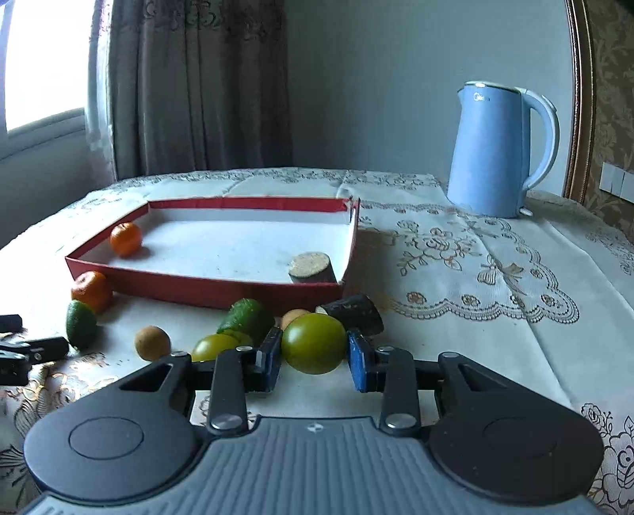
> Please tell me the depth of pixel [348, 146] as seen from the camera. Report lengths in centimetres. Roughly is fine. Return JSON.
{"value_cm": 122}
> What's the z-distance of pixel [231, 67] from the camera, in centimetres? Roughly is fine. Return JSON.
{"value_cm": 102}
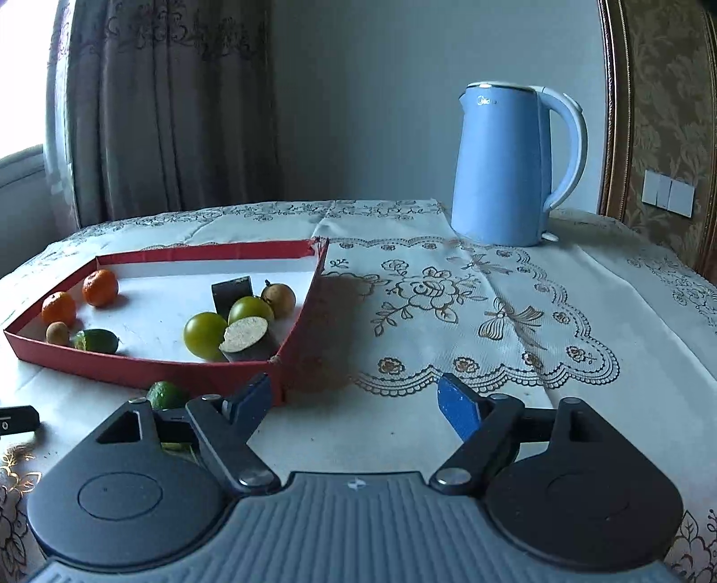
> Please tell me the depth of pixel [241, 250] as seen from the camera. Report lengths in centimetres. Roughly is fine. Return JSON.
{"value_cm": 34}
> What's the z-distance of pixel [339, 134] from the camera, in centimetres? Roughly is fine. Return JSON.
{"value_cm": 115}
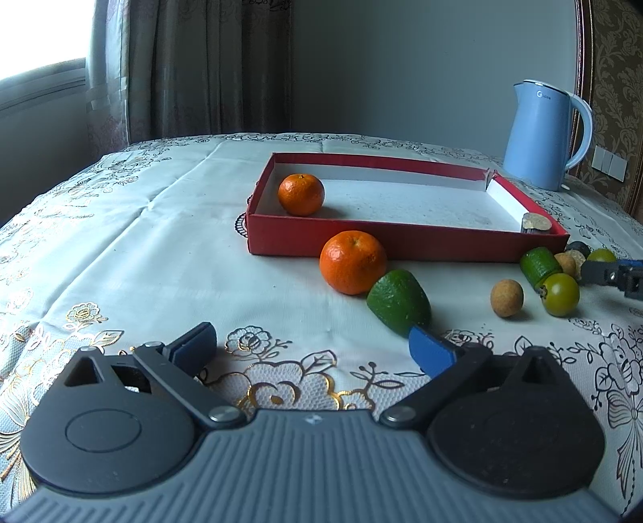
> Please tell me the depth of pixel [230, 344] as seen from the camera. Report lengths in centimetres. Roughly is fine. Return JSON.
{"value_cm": 15}
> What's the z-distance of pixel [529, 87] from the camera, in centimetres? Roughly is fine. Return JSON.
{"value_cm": 44}
